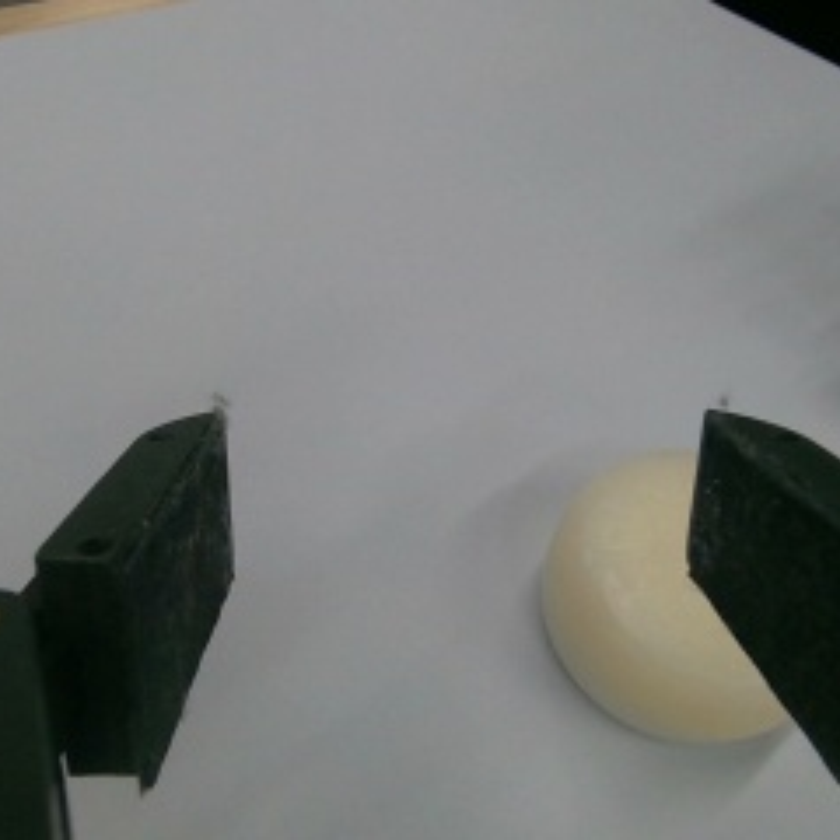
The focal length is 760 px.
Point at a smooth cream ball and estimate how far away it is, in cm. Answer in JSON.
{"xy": [652, 656], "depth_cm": 15.9}
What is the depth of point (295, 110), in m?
0.329
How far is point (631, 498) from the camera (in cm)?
18.0
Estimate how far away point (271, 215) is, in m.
0.283
